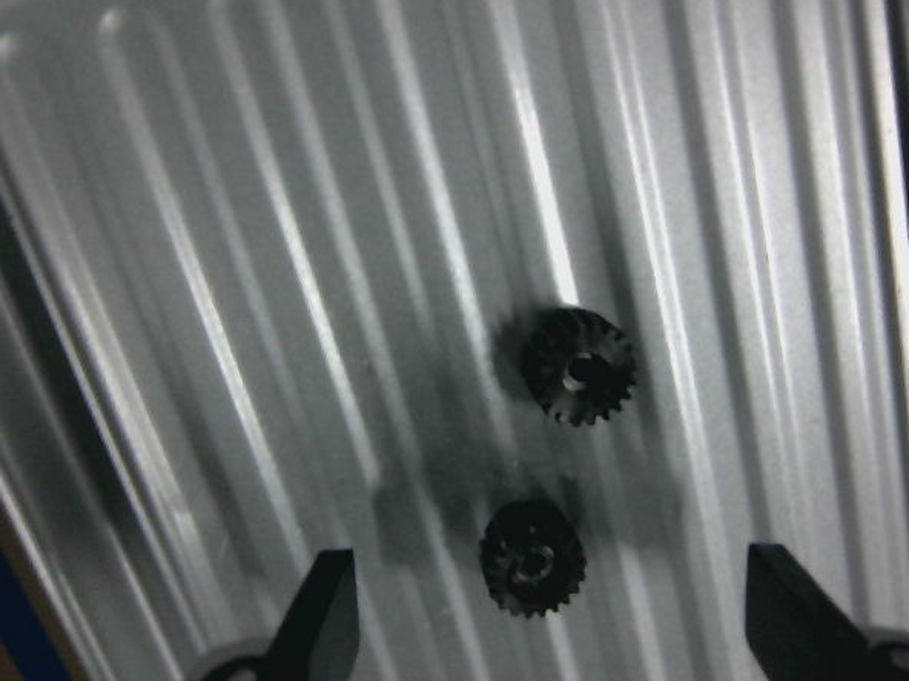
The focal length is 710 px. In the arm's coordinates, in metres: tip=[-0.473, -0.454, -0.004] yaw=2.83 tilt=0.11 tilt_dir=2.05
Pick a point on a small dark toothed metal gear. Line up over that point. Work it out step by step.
Small dark toothed metal gear: at (578, 359)
Where the gripper would land: (547, 569)
Offset right in the image ~ 0.006 m
Offset up in the image ~ 0.050 m
Image right, in the arm's axes = (cos(yaw), sin(yaw)) = (cos(2.83), sin(2.83)) = (-0.952, 0.307)
Image up, in the arm's axes = (-sin(yaw), cos(yaw)) = (-0.307, -0.952)
Move = offset right * image right + offset up * image up = 0.006 * (-0.952, 0.307) + 0.050 * (-0.307, -0.952) = (-0.021, -0.046) m
Goal = tip + move = (-0.473, -0.454) + (-0.021, -0.046) = (-0.494, -0.500) m
Distance to move = sqrt((-0.021)**2 + (-0.046)**2) = 0.051 m
Lined up already (within 0.02 m)? 0.051 >= 0.02, so no
